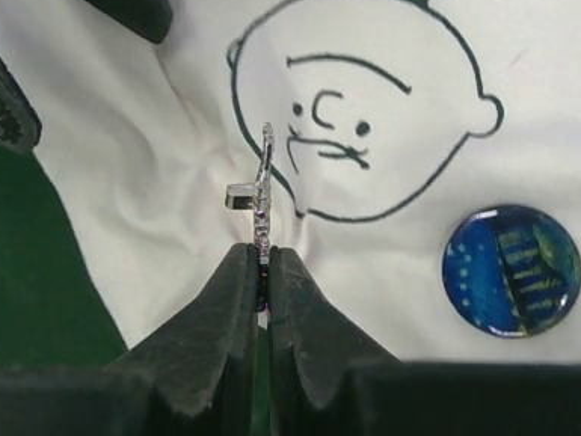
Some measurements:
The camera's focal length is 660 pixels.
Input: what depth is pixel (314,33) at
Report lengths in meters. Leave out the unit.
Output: 0.25
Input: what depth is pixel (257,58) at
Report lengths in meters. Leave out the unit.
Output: 0.25
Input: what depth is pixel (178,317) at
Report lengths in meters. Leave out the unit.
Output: 0.10
